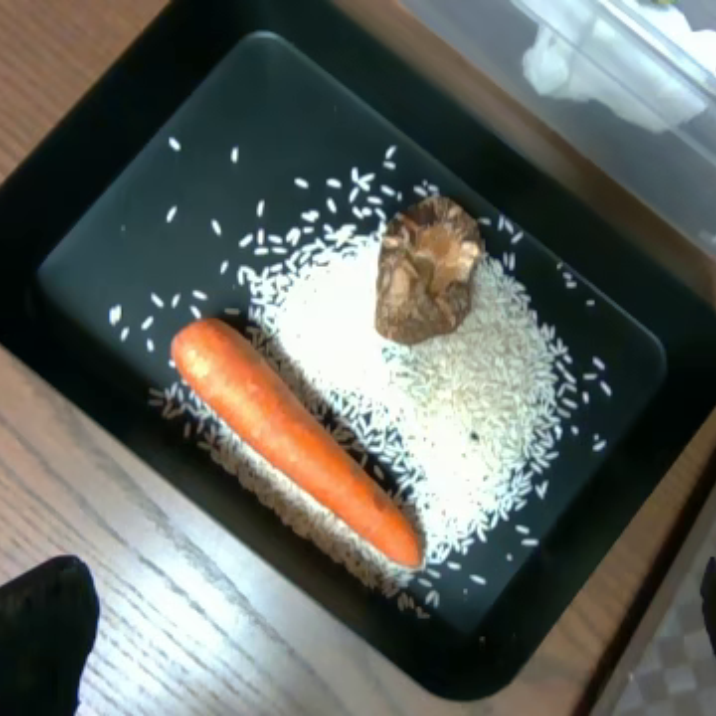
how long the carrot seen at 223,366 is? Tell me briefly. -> Somewhere around 135 millimetres.
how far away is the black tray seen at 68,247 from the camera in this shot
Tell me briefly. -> 283 millimetres, roughly.
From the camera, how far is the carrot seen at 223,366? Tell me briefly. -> 251 millimetres or so.
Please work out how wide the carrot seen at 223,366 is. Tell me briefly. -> Around 24 millimetres, I'd say.
